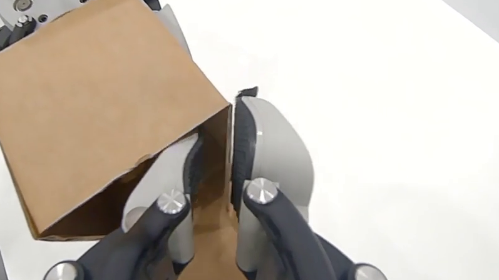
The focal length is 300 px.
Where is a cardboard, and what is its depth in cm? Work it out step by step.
Position in the image: (89, 97)
Edges: (3, 152), (206, 78)
Size in the image = √((206 - 3)² + (152 - 78)²) = 216 px
True size ≈ 8.6 cm
Depth = focal length × true size / size in the image = 300 × 8.6 / 216 = 11.9 cm
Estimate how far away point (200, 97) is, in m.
0.115
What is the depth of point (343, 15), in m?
0.379
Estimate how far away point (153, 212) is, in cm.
8.1
